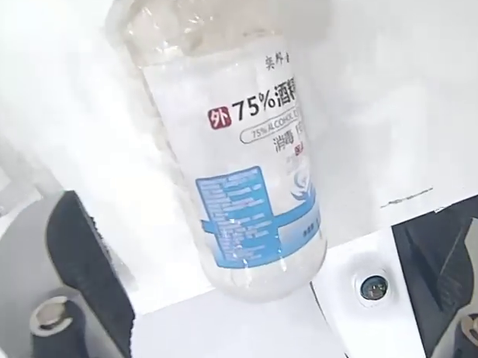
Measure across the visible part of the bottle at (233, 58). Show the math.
Actual size ≈ 5.4 cm
Edge pixels: (149, 93), (283, 39)
Size in pixels = √((283 - 149)² + (93 - 39)²) = 144 px
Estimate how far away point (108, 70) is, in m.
0.176
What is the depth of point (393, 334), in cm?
69.5
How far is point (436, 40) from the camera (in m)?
0.198
